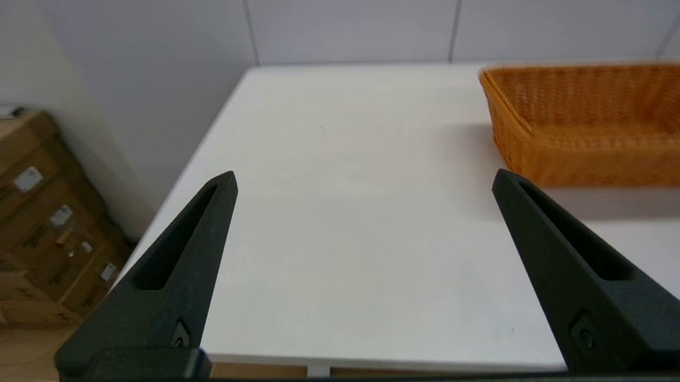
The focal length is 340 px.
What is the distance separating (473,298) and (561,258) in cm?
25.2

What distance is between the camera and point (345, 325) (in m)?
0.30

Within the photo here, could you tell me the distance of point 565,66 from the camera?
493 mm

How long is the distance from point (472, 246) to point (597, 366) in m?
0.30

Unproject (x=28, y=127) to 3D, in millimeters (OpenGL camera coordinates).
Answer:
(-765, 166, -821)

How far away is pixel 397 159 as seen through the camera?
47.0cm

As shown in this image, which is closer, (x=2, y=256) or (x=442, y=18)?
(x=442, y=18)

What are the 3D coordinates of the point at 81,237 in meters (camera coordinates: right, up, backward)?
(-0.783, -0.125, -1.005)

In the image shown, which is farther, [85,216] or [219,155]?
[85,216]

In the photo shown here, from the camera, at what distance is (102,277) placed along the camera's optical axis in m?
1.10

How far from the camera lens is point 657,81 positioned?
0.50m

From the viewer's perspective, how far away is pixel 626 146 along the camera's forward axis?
351mm

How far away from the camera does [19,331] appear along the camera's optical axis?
106.2 centimetres

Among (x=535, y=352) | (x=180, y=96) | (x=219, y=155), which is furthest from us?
(x=180, y=96)

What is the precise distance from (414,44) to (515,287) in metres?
0.52

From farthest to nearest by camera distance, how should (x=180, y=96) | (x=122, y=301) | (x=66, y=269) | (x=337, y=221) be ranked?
(x=66, y=269) > (x=180, y=96) > (x=337, y=221) > (x=122, y=301)

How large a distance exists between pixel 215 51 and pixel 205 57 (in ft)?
0.09

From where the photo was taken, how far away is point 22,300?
3.055 ft

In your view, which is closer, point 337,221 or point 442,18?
point 337,221

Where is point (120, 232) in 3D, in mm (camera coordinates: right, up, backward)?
(-775, -127, -1171)

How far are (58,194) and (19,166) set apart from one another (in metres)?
0.13

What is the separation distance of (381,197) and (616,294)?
0.35m

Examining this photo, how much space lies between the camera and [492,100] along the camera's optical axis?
0.43 meters
